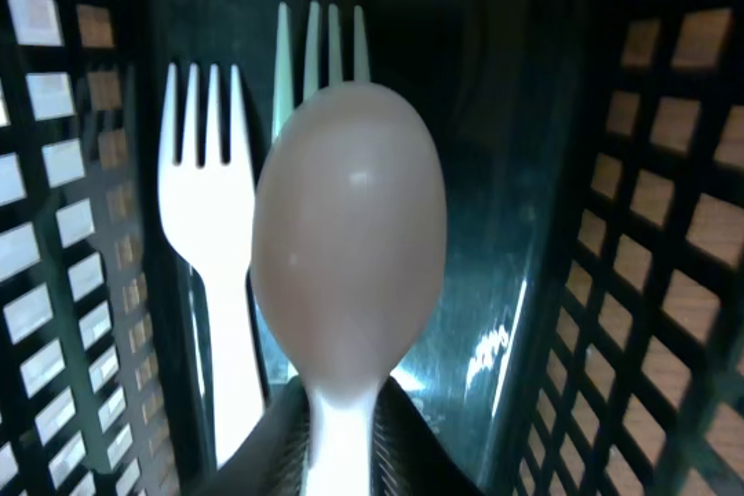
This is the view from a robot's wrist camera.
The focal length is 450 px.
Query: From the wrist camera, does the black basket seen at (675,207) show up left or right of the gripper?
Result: right
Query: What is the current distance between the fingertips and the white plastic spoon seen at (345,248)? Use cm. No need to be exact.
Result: 4
